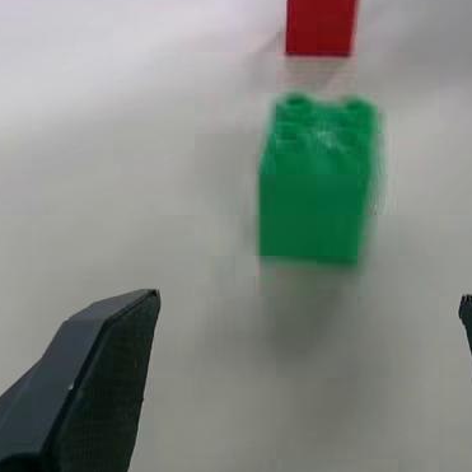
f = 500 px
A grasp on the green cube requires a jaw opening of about 3.3 centimetres.
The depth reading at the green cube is 14.6 centimetres.
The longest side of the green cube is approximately 5.0 centimetres.
